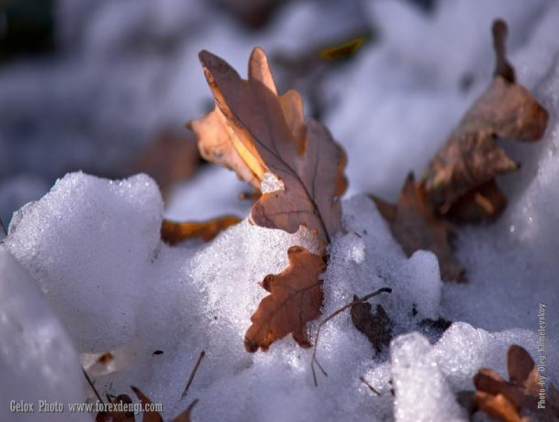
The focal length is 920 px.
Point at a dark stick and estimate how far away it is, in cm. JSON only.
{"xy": [329, 318], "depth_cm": 38.7}
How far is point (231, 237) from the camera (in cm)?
43.1
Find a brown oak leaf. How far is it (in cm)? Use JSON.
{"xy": [481, 147], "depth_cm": 47.9}
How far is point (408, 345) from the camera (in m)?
0.37
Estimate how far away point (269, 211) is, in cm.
39.7
